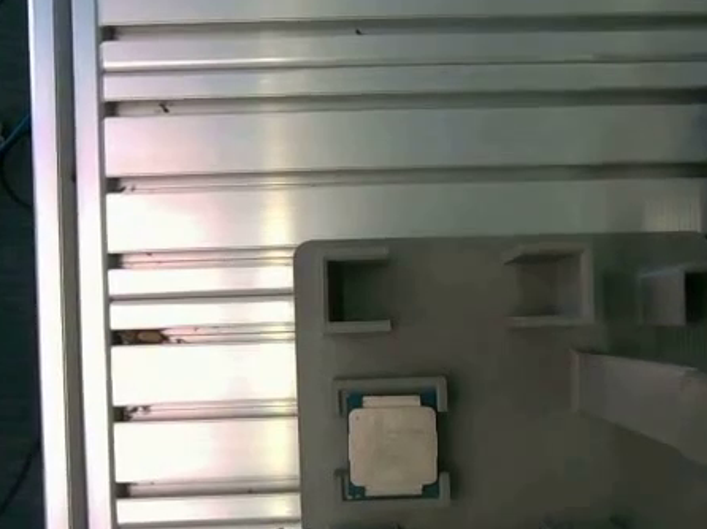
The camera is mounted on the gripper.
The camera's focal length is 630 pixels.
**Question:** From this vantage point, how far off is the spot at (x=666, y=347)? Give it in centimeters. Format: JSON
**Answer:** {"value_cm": 31.6}

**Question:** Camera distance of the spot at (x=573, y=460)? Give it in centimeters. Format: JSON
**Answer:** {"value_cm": 31.2}

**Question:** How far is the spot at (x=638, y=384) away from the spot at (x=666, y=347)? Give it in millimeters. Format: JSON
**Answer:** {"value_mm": 97}

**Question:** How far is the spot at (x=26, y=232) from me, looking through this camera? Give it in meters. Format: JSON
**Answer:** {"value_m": 1.165}

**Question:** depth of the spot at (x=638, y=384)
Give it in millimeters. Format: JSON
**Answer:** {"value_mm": 235}

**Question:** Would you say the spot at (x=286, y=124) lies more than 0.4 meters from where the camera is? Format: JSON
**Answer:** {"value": false}

